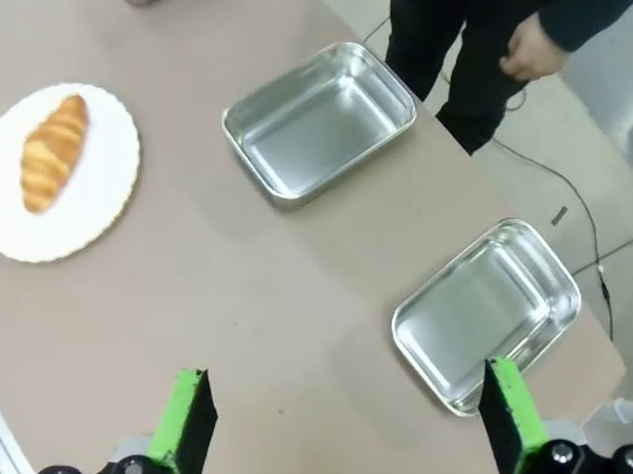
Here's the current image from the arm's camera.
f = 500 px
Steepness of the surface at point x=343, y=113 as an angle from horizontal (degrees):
4°
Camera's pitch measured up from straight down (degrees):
17°
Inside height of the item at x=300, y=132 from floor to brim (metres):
0.05 m
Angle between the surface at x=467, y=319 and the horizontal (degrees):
2°
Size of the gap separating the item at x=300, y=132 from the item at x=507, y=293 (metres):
0.13 m
